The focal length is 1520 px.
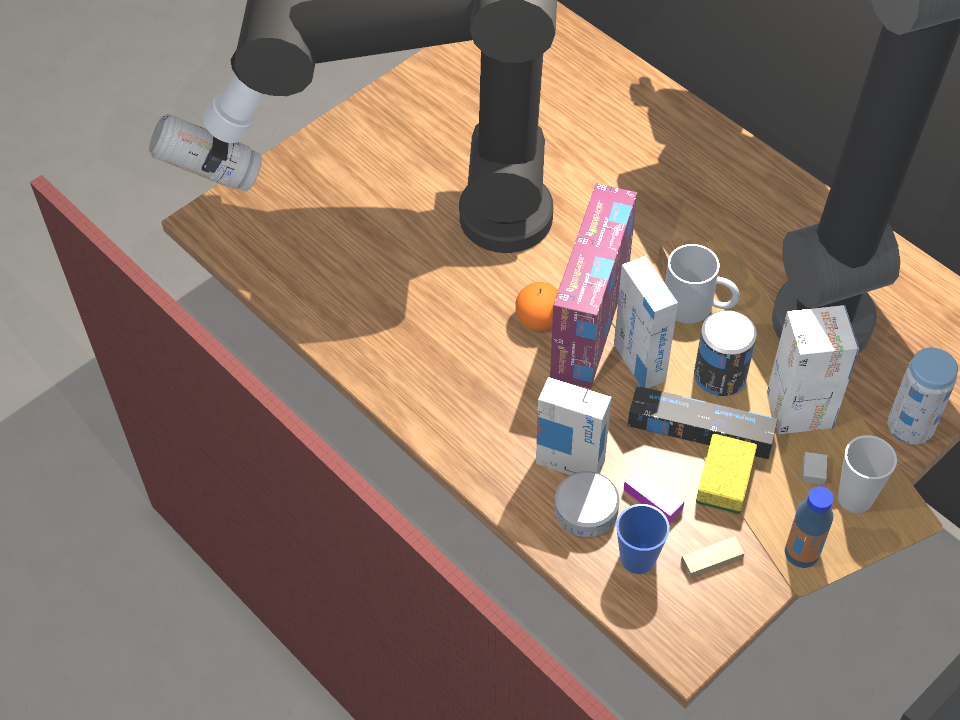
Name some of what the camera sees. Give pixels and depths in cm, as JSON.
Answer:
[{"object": "can", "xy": [586, 504], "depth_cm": 199.5}]

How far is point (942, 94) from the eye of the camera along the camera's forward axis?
85.86 inches

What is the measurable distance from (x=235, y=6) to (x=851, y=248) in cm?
206.8

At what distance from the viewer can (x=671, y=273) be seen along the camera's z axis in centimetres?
214.1

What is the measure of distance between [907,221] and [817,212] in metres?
0.173

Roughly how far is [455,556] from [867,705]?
76.2cm

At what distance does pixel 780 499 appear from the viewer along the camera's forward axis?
2033 millimetres

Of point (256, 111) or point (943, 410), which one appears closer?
point (943, 410)

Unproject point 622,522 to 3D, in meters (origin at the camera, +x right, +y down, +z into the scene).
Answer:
(0.182, 0.208, 1.943)

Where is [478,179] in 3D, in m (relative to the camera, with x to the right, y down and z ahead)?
(-0.002, -0.258, 2.170)

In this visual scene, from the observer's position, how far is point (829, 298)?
6.709 ft

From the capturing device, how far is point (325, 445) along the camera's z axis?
6.054 feet

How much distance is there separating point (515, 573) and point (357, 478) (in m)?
0.979

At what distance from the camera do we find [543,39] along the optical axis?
6.384ft

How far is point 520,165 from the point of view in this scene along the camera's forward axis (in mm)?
2171

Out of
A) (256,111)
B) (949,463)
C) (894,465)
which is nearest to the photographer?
(894,465)

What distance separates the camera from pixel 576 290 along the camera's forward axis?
2.026m

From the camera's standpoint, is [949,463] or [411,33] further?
[949,463]
